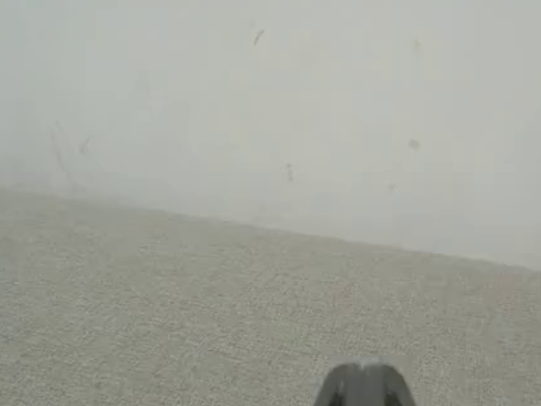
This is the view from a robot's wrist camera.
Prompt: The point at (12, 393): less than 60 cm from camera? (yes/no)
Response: yes

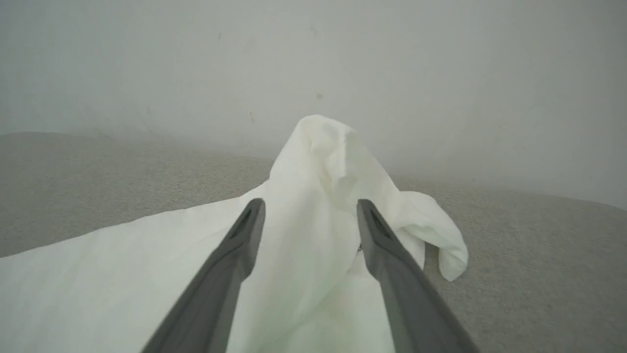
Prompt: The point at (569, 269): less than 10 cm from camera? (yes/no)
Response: no

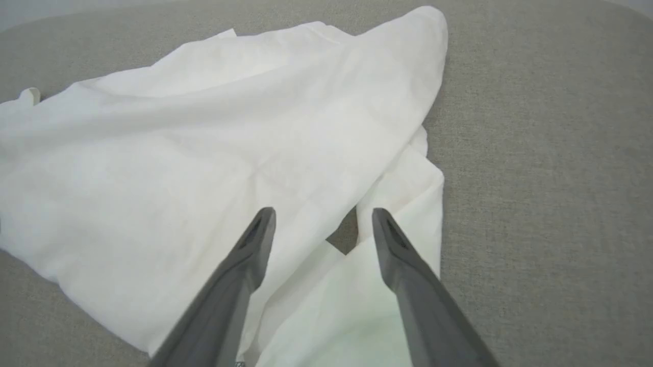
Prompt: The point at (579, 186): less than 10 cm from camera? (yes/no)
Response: no

